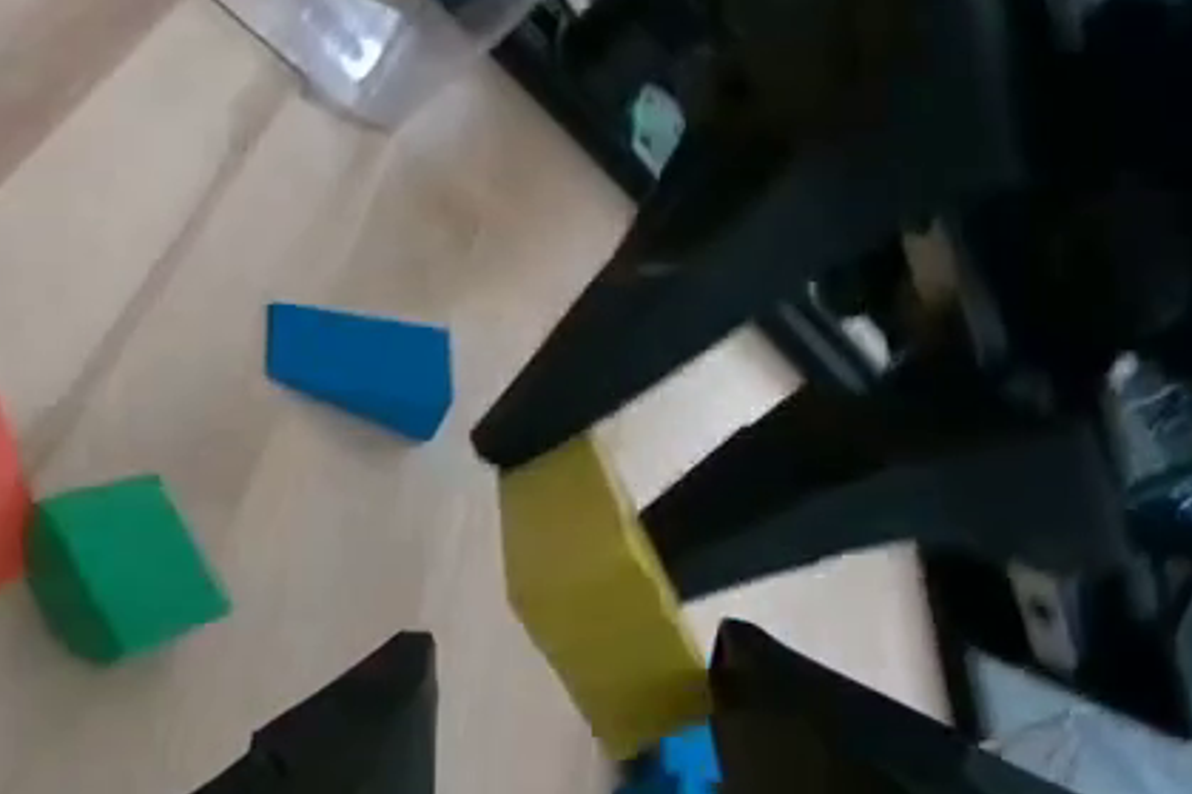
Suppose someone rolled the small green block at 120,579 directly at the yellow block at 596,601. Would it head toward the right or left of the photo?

right

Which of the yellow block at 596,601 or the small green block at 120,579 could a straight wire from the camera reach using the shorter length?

the yellow block

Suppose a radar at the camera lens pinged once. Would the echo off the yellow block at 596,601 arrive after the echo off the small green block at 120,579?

no

